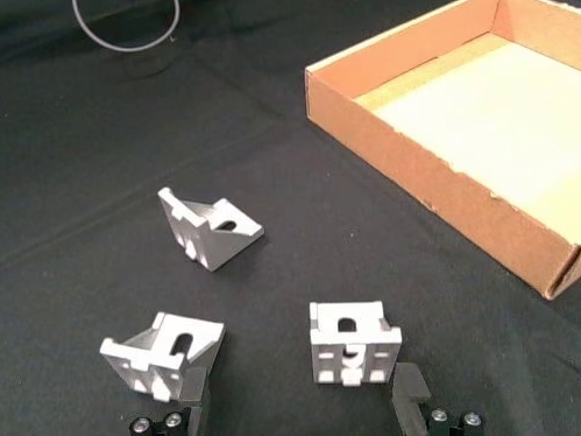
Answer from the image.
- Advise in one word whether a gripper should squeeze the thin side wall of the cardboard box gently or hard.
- Gently
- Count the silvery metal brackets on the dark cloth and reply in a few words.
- Three brackets
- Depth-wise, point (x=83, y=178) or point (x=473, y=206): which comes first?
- Point (x=473, y=206), I think.
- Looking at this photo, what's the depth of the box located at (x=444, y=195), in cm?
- Looks like 25.9 cm.
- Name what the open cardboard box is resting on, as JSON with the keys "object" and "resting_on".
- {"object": "open cardboard box", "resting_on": "black cloth"}
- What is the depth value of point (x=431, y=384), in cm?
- That's 20.5 cm.
